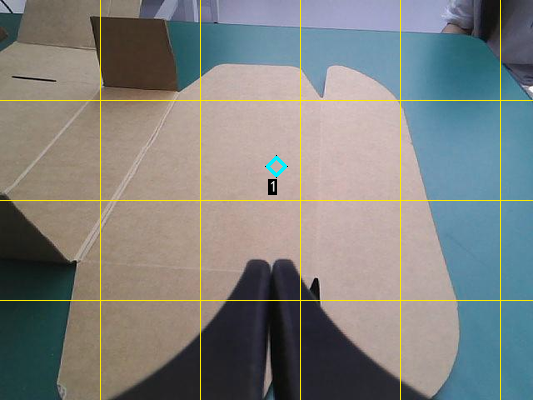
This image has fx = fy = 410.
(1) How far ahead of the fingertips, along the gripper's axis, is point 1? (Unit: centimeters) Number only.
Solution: 29.0
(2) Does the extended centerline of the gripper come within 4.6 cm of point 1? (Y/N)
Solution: N
